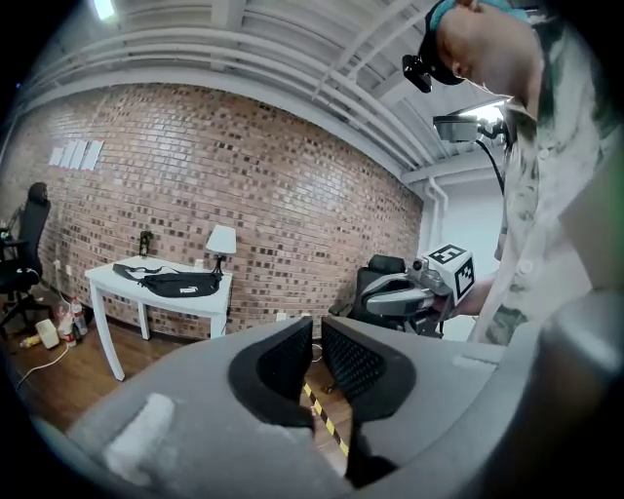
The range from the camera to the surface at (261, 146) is 1104 mm.
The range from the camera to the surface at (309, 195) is 1343 mm.
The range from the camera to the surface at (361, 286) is 1329 mm.
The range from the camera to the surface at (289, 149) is 1211 mm.
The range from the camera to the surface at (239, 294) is 1141 mm.
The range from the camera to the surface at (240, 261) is 1130 mm.
